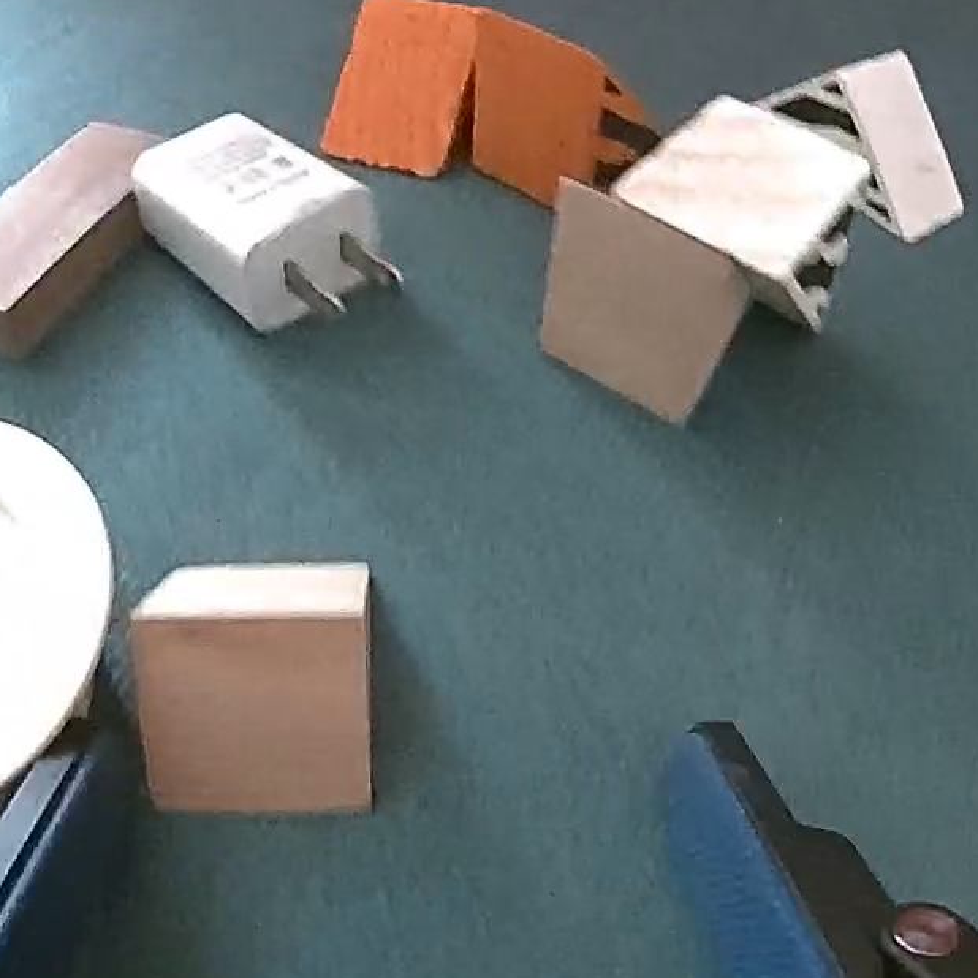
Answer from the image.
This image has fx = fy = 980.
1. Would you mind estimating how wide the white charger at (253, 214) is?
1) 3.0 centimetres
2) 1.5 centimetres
1
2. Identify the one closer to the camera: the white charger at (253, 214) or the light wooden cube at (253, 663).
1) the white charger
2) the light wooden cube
2
